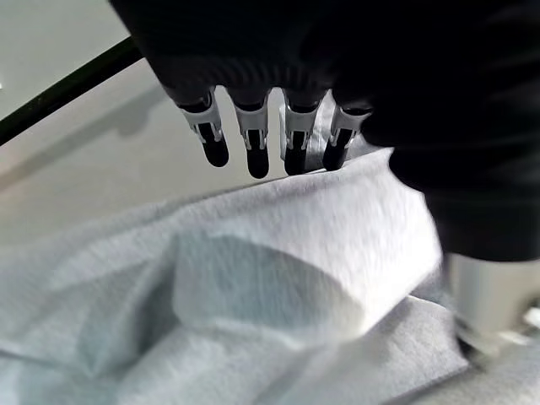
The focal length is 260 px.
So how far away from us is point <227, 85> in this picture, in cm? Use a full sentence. The depth of point <227, 85> is 7.8 centimeters.
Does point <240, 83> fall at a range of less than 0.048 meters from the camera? no
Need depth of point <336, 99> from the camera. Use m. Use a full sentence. In this image, the depth of point <336, 99> is roughly 0.071 meters.
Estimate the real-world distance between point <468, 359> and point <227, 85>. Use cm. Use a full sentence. Measured point to point, point <468, 359> and point <227, 85> are 12.2 centimeters apart.
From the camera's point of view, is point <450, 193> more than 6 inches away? no
